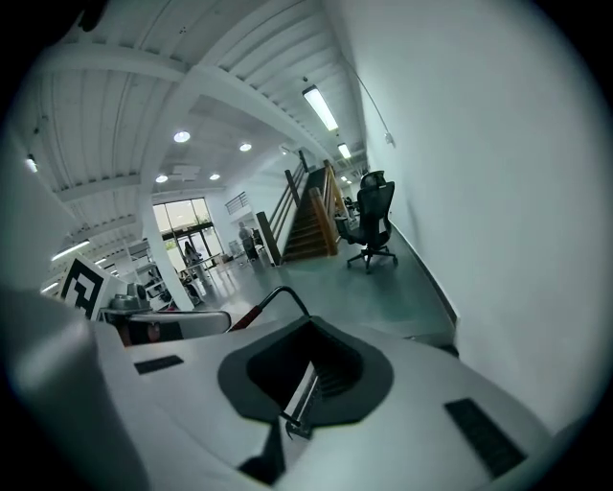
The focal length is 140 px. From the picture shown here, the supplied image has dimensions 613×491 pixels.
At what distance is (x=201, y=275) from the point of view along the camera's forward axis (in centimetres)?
398.9

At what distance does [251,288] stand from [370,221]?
236.6cm

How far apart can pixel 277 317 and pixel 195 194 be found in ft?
21.893

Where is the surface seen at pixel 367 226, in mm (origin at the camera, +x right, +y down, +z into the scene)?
(639, -229, 1518)

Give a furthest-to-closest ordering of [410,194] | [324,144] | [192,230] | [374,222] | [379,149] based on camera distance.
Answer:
[192,230]
[324,144]
[379,149]
[374,222]
[410,194]

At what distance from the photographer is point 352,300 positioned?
1.319m

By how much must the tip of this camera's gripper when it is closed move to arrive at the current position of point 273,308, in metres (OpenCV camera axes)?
(-0.434, 0.693, 1.565)

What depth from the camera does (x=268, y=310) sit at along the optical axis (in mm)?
1663

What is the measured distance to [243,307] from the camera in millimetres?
1956

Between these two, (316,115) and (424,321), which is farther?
(316,115)

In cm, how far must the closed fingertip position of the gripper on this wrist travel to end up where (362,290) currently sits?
147.8

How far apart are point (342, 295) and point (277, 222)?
283.8 centimetres

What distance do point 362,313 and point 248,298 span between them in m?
1.834

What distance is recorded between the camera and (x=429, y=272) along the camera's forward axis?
3.524 ft

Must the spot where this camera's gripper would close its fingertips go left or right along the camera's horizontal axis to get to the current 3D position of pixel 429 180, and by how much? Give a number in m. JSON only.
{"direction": "right", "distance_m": 0.756}

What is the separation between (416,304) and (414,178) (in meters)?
0.994

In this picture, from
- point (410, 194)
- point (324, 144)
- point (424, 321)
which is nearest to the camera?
point (424, 321)

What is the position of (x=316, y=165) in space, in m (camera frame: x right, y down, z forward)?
(0.357, -4.050, 6.551)

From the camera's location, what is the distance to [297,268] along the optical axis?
2.795m

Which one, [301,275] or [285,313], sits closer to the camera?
[285,313]

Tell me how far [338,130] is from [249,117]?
9.032 ft

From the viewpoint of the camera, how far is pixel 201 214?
5474 millimetres

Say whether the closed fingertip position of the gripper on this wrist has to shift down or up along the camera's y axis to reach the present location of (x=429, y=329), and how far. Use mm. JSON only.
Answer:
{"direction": "down", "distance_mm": 461}

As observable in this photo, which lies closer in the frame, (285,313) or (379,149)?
(285,313)

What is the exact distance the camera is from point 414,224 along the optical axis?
134.6 cm

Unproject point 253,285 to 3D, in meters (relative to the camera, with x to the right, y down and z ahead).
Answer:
(-1.132, 0.763, 2.764)

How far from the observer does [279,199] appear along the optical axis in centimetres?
418.1
